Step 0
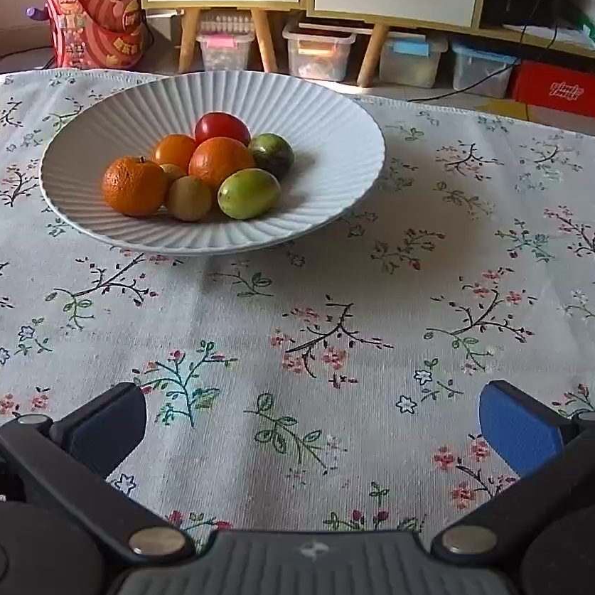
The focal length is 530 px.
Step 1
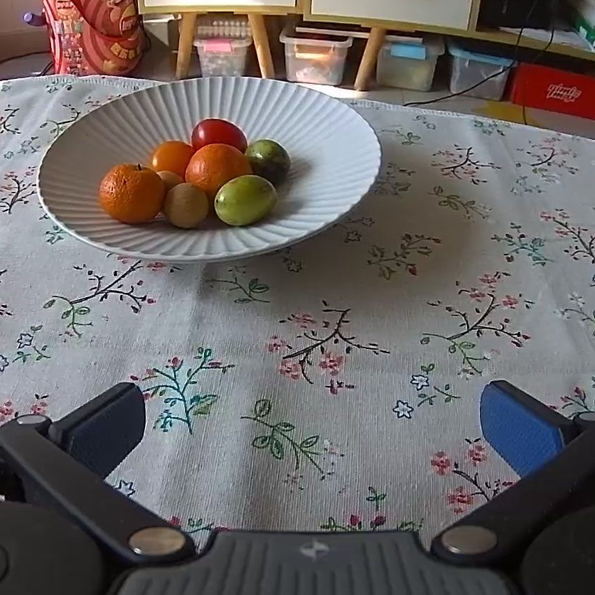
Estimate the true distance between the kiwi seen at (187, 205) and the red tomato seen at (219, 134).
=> 6.9 centimetres
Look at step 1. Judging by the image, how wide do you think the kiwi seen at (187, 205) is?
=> 2.5 centimetres
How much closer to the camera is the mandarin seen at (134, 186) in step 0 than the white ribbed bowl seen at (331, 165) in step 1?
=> 5.4 centimetres
